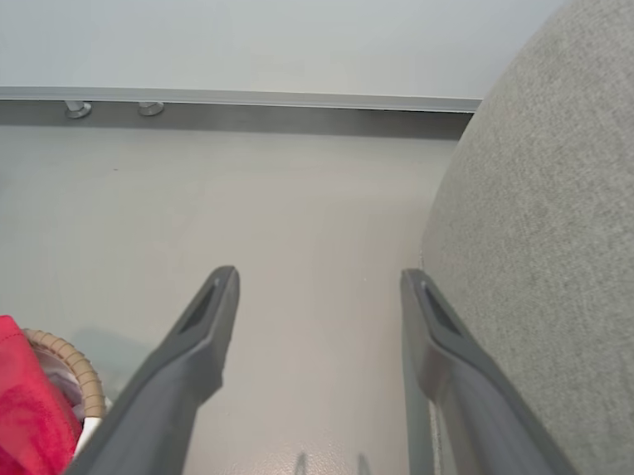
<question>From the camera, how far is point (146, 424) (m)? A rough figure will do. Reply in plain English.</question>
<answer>It's roughly 0.06m from the lens.</answer>
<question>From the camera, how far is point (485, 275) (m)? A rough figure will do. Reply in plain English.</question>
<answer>It's roughly 0.19m from the lens.</answer>
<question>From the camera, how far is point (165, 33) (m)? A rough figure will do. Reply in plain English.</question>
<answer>It's roughly 0.46m from the lens.</answer>
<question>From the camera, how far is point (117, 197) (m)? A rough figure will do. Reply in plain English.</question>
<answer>It's roughly 0.51m from the lens.</answer>
